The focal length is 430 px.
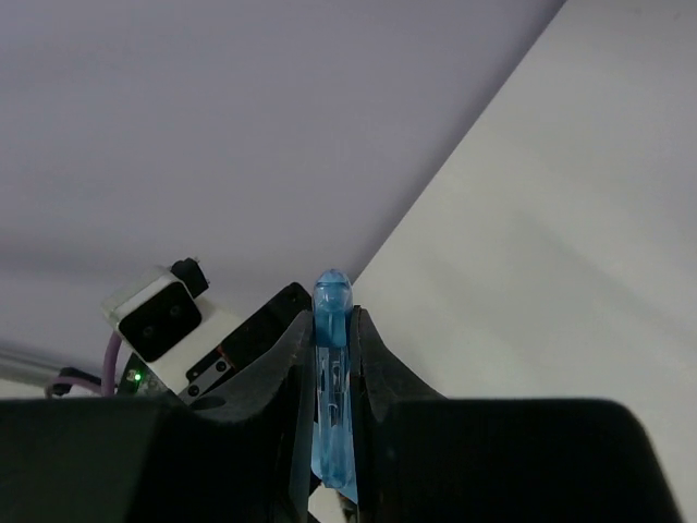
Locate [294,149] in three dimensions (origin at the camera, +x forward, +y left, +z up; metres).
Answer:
(0.609, 0.079, 0.162)

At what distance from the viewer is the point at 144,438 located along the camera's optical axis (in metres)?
0.032

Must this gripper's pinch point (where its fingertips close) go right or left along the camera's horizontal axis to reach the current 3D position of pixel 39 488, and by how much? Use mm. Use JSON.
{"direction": "left", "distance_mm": 17}

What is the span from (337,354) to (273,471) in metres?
0.081

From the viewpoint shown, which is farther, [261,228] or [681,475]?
[261,228]

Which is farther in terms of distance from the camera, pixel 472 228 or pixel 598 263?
pixel 472 228

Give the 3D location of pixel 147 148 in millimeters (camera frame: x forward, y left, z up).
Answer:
(553, 263, 150)

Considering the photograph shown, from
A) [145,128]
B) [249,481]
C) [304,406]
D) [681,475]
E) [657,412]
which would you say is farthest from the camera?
[145,128]

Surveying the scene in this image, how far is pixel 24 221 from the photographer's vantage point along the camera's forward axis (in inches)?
21.87

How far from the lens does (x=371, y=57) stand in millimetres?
569

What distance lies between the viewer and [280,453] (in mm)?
67

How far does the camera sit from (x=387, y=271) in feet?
2.167

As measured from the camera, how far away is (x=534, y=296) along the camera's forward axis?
438 millimetres

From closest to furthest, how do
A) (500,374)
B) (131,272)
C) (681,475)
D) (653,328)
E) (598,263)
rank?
(681,475) → (653,328) → (598,263) → (500,374) → (131,272)

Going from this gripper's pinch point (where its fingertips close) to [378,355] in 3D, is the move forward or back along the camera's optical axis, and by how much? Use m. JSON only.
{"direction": "back", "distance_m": 0.049}

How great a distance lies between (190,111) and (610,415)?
1.958 feet

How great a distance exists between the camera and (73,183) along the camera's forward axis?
21.57 inches

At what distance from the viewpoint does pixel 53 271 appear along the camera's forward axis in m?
0.603

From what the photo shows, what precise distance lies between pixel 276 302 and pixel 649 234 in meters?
0.329

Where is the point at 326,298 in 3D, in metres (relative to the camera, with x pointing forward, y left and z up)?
(0.140, 0.008, -0.011)

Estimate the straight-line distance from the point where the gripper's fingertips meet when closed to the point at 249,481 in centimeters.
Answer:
9.3

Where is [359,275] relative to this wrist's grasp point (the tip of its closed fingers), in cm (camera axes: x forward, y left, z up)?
(56.8, -2.1, 0.2)

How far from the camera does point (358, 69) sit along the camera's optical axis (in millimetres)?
572

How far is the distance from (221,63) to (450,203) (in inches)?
13.72

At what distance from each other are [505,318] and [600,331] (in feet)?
0.327

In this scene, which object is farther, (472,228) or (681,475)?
(472,228)

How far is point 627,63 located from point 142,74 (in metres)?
0.549
